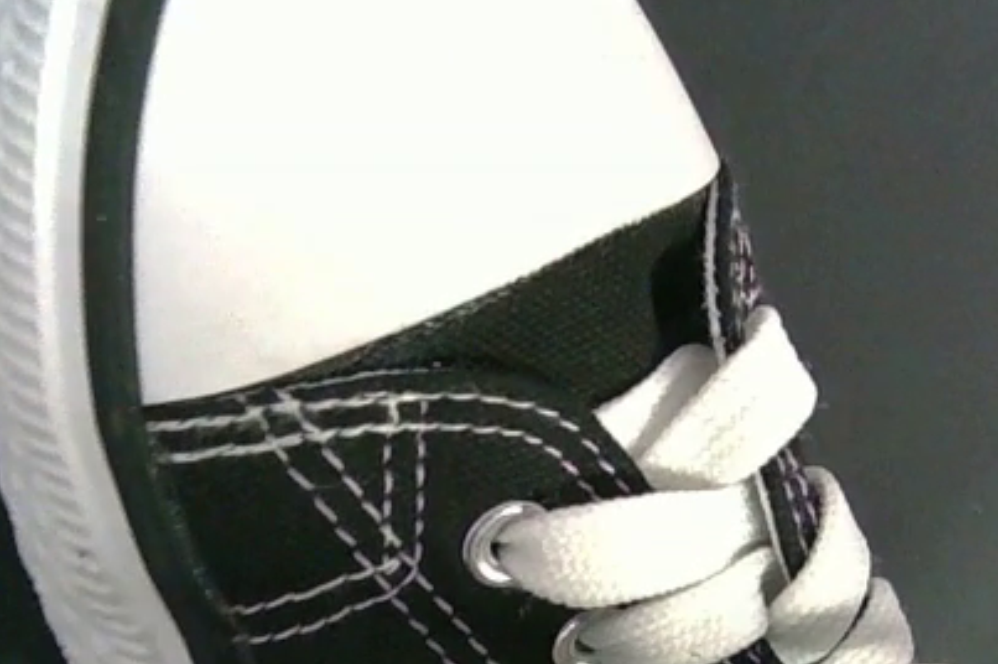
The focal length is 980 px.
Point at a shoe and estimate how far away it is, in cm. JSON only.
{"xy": [399, 390], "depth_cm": 8.6}
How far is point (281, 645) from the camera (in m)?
0.089
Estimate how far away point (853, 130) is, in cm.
19.9
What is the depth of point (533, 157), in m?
0.094
